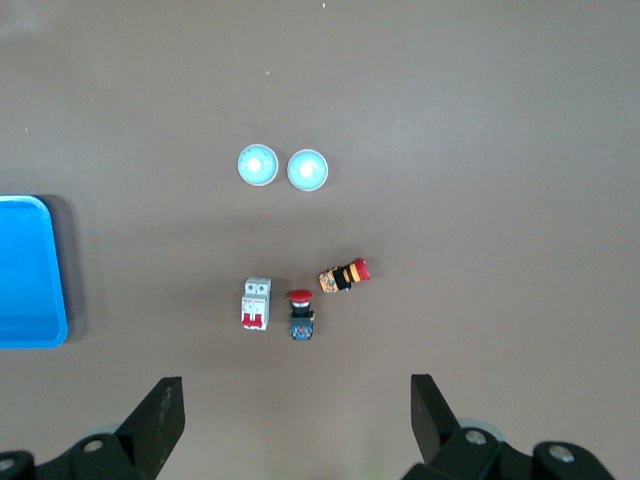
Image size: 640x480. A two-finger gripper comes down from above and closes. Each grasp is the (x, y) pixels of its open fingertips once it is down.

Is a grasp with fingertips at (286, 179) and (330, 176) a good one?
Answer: Yes

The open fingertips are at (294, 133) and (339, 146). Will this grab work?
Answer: No

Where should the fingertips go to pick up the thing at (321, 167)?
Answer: [[307, 143], [308, 195]]

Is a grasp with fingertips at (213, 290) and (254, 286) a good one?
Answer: No

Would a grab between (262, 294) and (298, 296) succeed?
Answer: No

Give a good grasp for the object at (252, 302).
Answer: [[239, 301], [275, 304]]

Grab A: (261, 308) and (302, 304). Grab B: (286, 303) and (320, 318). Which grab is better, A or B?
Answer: B

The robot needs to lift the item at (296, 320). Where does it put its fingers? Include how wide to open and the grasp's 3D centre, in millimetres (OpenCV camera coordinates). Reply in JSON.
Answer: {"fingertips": [[286, 312], [320, 312]], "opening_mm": 56, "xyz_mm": [-32, 119, 652]}

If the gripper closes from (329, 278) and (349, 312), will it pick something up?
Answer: No

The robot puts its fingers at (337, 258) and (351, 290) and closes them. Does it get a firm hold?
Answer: Yes

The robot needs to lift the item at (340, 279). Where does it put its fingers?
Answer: [[330, 258], [360, 285]]

